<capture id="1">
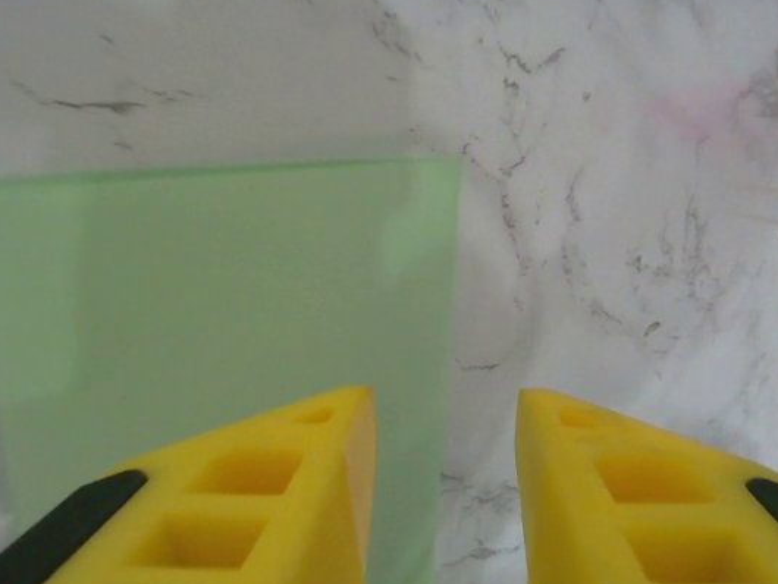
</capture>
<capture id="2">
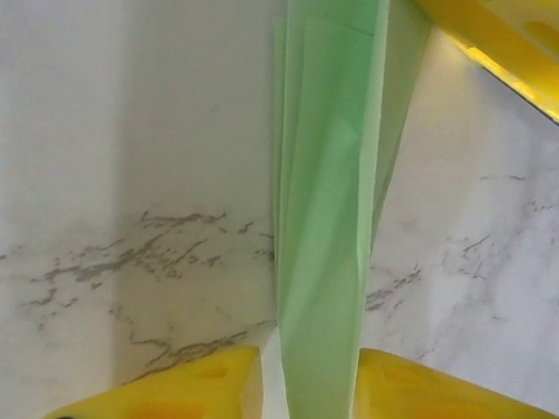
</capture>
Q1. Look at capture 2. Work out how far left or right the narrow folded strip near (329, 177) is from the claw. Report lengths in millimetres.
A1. 4mm to the right

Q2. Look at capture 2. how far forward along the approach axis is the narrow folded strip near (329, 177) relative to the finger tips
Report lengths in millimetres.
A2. 20mm

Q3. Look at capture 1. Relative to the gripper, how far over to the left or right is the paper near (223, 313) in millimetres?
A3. 45mm to the left

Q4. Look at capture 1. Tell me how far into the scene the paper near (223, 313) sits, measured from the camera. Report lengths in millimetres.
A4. 115mm

